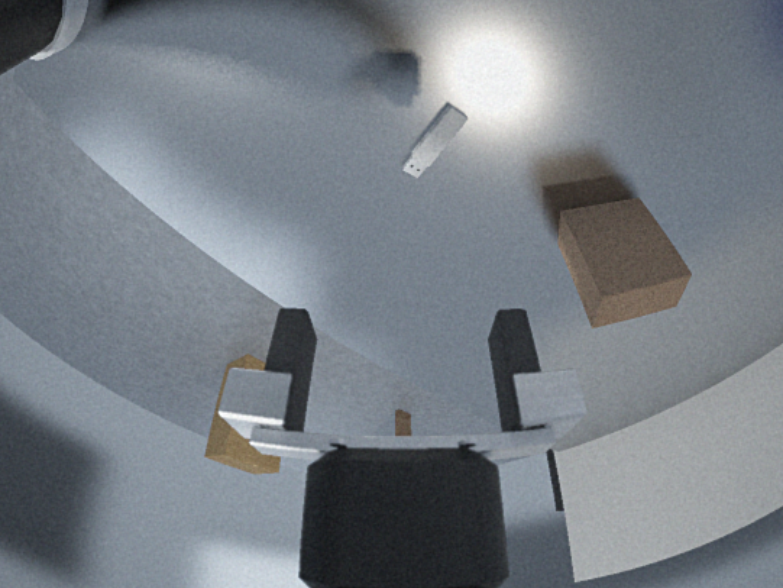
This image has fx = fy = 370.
[request] Work out how far left or right the box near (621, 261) is from the claw. Use a full sentence.
[reply] To line the gripper up with the box, it needs to move 147 mm to the right.
[request] Estimate the distance from the fingertips to the plug. Use a full sentence.
[reply] The distance from the fingertips to the plug is 132 mm.
[request] What's the fingertip-to-target distance if the target is pixel (717, 102)? Use a full sentence.
[reply] The gap between the jaw tips and pixel (717, 102) is about 284 mm.
[request] In this image, how far are the gripper's fingertips from pixel (754, 147)? Use a full sentence.
[reply] The distance separating pixel (754, 147) from the fingertips is 346 mm.
[request] By how much should the gripper move forward to bring its tips level with the box? Use a full sentence.
[reply] Along the tool axis, the box sits beyond the tool tip by 76 mm.
